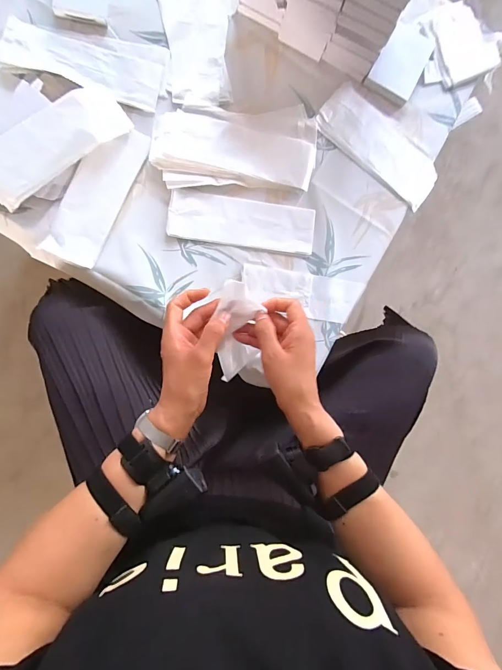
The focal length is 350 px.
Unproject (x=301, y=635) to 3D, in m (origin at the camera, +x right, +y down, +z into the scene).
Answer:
(0.032, 0.191, 0.222)

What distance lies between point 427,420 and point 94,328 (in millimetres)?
1100

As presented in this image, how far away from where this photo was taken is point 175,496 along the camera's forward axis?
368 mm

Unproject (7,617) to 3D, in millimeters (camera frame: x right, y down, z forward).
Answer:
(-200, 231, 286)

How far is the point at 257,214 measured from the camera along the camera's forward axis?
0.632 m

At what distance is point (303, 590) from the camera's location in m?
0.255

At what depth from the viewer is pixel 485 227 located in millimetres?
1263

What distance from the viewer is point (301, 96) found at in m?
0.651

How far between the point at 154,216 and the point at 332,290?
0.341 m

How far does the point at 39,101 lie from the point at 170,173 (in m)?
0.225

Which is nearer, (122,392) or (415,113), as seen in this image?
(122,392)

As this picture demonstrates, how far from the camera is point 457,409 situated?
45.50 inches

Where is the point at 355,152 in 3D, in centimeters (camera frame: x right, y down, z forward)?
(19.7, -34.1, 65.5)

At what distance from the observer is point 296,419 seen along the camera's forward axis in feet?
1.226

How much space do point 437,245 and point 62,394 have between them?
3.836 ft

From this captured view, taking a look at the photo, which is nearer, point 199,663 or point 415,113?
point 199,663

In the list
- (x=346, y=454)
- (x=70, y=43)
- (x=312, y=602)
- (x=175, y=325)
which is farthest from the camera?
(x=70, y=43)

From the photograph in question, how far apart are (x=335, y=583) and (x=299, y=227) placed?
535 millimetres

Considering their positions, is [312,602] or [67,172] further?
[67,172]

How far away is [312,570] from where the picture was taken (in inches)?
10.91

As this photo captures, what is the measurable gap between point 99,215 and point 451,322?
1.062 m

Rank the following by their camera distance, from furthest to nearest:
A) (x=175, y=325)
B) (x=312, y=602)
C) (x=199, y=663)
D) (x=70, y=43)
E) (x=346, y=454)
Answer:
1. (x=70, y=43)
2. (x=175, y=325)
3. (x=346, y=454)
4. (x=312, y=602)
5. (x=199, y=663)

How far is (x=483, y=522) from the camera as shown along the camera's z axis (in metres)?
1.205
